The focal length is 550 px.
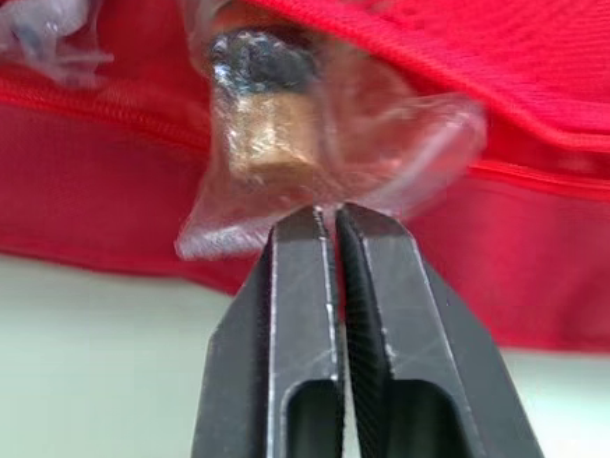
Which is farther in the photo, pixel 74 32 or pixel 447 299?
pixel 74 32

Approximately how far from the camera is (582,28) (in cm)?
13.0

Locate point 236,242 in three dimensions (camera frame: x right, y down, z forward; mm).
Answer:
(-14, 3, 110)

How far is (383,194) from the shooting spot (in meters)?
0.111

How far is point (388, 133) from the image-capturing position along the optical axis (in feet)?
0.359

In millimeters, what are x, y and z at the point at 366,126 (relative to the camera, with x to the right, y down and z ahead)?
(12, -21, 109)

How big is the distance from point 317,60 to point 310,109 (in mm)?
10

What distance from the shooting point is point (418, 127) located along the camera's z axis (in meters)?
0.109

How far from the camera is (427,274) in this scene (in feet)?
0.240

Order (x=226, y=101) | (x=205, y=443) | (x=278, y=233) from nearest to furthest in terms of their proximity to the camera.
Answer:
(x=205, y=443)
(x=278, y=233)
(x=226, y=101)

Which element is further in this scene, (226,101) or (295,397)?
(226,101)

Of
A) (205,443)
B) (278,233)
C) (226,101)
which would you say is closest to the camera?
(205,443)

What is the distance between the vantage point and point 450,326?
67mm

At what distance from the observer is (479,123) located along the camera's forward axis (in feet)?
0.362

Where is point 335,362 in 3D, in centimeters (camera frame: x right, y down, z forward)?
(0.3, 1.5, 6.3)

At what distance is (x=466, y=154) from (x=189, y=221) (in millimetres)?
60

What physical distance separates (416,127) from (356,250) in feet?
0.144

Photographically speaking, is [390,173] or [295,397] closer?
[295,397]

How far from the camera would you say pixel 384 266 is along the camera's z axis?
2.85 inches

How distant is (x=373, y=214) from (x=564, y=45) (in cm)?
7.6

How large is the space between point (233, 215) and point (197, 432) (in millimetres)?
57

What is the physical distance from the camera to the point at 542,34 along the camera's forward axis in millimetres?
127

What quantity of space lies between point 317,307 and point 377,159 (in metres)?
0.049
